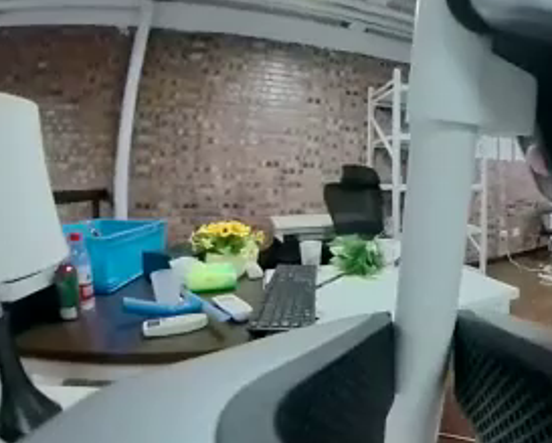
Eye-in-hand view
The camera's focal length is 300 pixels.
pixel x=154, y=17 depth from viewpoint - 2.61 metres
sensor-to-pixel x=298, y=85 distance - 2.78 metres
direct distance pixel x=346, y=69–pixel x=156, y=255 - 2.55 metres
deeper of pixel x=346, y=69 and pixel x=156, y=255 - Pixel x=346, y=69
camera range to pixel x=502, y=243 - 3.13 metres
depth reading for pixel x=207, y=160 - 2.82 metres
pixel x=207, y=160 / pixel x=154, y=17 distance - 1.41 metres
